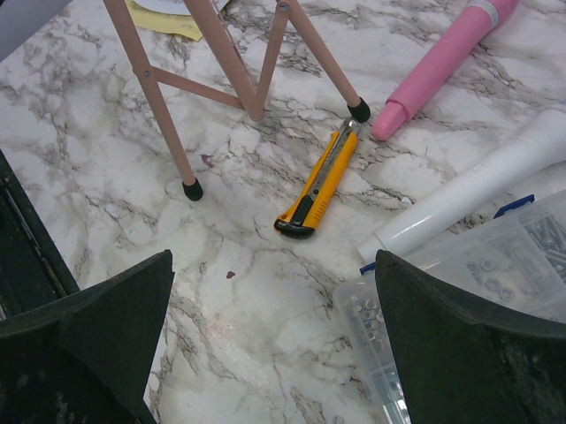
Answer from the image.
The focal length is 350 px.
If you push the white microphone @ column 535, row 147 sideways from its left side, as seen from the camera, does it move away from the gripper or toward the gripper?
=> Away from the gripper.
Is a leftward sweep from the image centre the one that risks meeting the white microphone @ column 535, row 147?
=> No.
